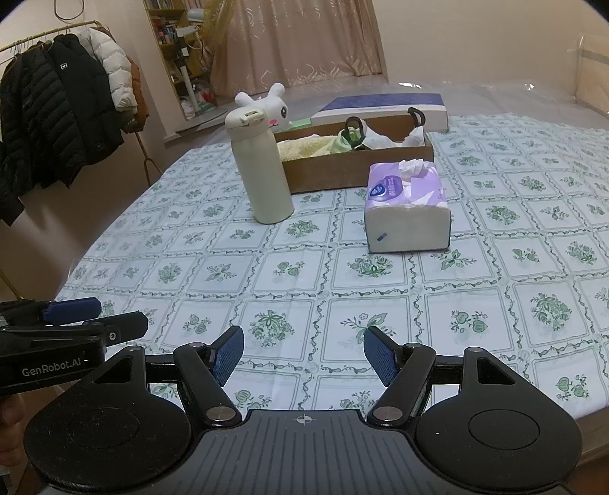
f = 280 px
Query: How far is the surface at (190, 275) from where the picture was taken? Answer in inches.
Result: About 15.5 in.
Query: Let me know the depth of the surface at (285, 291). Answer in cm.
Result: About 32.8 cm.
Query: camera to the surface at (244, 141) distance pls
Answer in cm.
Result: About 36.7 cm.
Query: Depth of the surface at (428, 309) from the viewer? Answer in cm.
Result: About 26.1 cm.
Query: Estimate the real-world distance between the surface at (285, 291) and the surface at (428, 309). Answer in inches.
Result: About 6.3 in.
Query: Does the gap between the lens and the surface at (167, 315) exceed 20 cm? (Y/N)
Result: Y.
